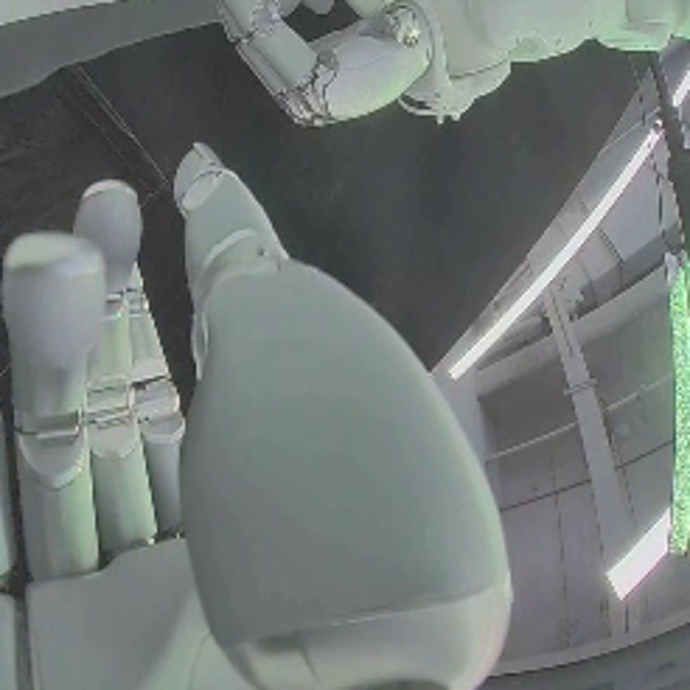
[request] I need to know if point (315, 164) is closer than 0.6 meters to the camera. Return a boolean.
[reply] False
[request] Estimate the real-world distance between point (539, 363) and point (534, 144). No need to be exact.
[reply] 2.17 meters.
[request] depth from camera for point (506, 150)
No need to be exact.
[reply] 0.93 meters.
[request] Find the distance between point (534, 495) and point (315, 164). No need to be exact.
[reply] 2.49 meters.
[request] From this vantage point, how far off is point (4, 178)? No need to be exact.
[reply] 0.45 meters.
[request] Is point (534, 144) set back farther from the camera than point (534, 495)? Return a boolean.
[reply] False
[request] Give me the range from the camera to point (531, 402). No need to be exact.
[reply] 2.79 meters.
